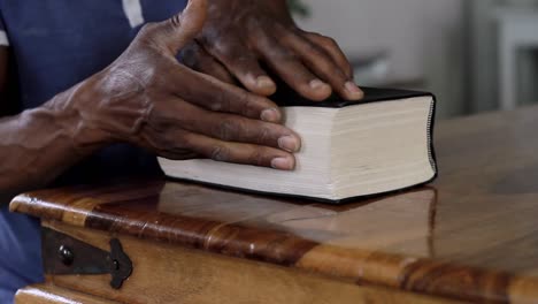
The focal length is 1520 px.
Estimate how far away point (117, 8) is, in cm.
121.9
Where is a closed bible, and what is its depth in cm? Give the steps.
Location: (338, 150)
Endpoints: (168, 175), (430, 131)
Apparent size = √((430 − 168)² + (175 − 131)²) = 266 px
Real size ≈ 17.4 cm
Distance = focal length × real size / apparent size = 1520 × 17.4 / 266 = 99.4 cm
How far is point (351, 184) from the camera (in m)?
0.981
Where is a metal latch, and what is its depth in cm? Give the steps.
Location: (84, 258)
Endpoints: (43, 248), (131, 270)
Apparent size = √((131 − 43)² + (270 − 248)²) = 91 px
Real size ≈ 6.0 cm
Distance = focal length × real size / apparent size = 1520 × 6.0 / 91 = 100.2 cm
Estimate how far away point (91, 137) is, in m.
1.064
